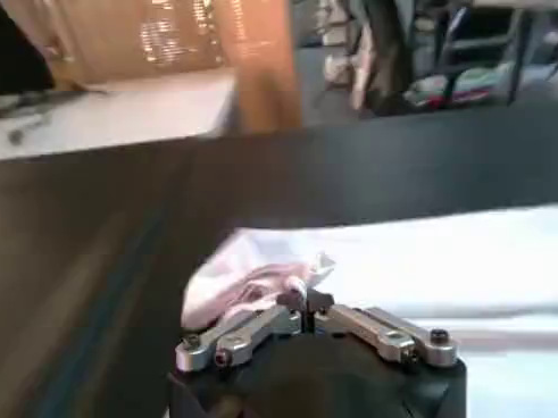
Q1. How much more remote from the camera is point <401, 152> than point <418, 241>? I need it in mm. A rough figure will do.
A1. 141 millimeters.

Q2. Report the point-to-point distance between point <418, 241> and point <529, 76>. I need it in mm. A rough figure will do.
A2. 3003 millimeters.

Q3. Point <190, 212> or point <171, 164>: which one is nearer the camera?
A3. Point <190, 212>.

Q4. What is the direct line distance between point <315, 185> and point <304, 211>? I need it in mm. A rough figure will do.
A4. 53 millimeters.

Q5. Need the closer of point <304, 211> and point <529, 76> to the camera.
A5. Point <304, 211>.

